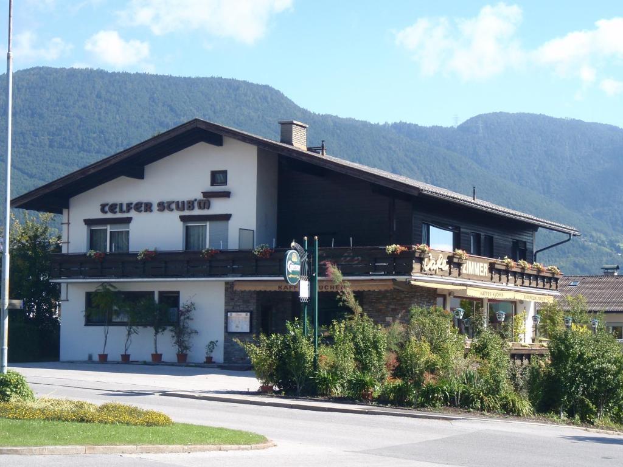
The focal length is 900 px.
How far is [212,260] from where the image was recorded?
108ft

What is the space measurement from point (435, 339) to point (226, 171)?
14.4 meters

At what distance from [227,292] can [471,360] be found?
1346 cm

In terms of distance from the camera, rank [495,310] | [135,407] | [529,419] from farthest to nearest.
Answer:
[495,310] → [529,419] → [135,407]

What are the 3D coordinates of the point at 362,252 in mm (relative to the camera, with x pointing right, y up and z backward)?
(1695, -619, -30078)

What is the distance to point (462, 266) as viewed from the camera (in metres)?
32.5

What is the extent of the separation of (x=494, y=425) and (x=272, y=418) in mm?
4635

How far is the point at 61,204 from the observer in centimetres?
3769

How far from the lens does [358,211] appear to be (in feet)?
110

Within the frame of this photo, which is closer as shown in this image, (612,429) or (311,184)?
(612,429)

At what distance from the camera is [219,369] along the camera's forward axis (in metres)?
32.1

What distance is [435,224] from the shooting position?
34.2 meters

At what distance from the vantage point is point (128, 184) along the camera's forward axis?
1428 inches

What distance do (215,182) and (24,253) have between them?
10401mm

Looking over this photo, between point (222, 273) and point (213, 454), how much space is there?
19.4 meters

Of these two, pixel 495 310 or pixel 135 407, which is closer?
pixel 135 407

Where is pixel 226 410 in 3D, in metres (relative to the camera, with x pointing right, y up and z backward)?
(-1.89, -3.92, -19.94)

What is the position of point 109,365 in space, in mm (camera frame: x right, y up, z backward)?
(-7490, -4877, -33375)

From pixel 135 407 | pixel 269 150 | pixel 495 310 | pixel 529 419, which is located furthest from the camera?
pixel 495 310

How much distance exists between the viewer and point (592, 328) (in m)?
33.4

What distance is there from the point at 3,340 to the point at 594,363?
536 inches

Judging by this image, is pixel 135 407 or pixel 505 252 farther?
pixel 505 252

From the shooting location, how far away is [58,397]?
20.1 m
